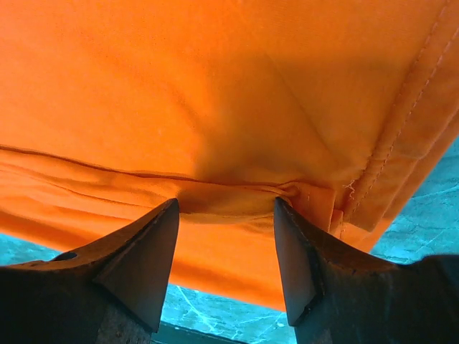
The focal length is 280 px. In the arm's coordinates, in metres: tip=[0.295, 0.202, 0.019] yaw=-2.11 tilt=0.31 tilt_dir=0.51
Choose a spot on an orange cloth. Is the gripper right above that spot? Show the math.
Orange cloth: at (225, 107)
Going straight down, the gripper lands at: (225, 205)
Offset right in the image ~ 0.001 m
Offset up in the image ~ 0.057 m
Image right, in the arm's axes = (cos(yaw), sin(yaw)) = (cos(-2.11), sin(-2.11)) = (-0.513, -0.858)
Image up, in the arm's axes = (-sin(yaw), cos(yaw)) = (0.858, -0.513)
Move = offset right * image right + offset up * image up = 0.001 * (-0.513, -0.858) + 0.057 * (0.858, -0.513) = (0.048, -0.030) m
Target = tip + move = (0.295, 0.202) + (0.048, -0.030) = (0.343, 0.172) m
Length of the move = sqrt(0.048**2 + (-0.030)**2) = 0.057 m
Lined up (within 0.02 m)? 0.057 >= 0.02, so no
